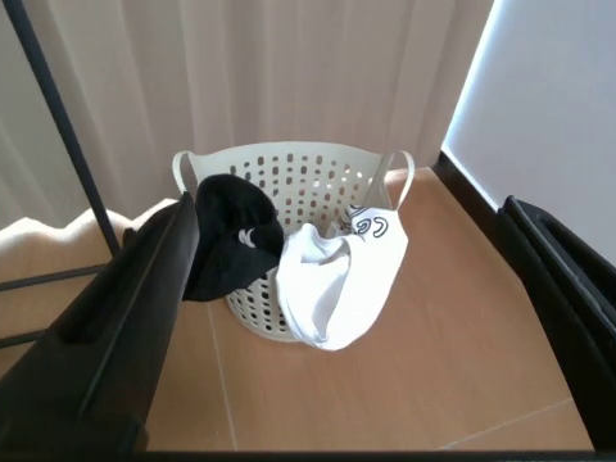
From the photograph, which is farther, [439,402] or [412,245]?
[412,245]

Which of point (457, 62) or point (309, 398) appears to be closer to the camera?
point (309, 398)

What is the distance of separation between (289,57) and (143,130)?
41.0 cm

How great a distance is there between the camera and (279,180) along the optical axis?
1.047 metres

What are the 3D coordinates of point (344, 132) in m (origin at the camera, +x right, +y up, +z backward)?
(0.111, 0.293, -1.239)

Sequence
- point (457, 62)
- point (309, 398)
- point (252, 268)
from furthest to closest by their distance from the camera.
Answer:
1. point (457, 62)
2. point (309, 398)
3. point (252, 268)

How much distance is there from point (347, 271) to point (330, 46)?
604 millimetres

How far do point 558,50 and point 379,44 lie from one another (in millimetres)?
421

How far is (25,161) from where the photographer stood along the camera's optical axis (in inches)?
38.47

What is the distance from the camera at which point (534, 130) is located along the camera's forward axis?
1051mm

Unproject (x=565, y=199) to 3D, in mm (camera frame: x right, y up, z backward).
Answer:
(634, 77, -997)

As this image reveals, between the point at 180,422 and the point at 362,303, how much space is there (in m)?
0.455

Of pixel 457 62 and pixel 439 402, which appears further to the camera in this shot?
pixel 457 62

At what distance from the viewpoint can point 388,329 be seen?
3.387 feet

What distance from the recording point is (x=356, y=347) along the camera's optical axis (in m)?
0.989

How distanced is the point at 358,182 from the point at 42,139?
75.0cm

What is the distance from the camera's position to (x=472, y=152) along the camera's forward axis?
1310mm

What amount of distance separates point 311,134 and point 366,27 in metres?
0.318

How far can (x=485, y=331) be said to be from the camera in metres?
1.047

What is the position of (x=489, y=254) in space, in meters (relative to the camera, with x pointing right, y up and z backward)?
(0.549, -0.071, -1.234)

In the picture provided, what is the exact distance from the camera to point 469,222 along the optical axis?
1.340 meters

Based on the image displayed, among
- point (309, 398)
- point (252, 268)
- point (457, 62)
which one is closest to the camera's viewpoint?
point (252, 268)

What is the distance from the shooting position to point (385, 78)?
114.6cm
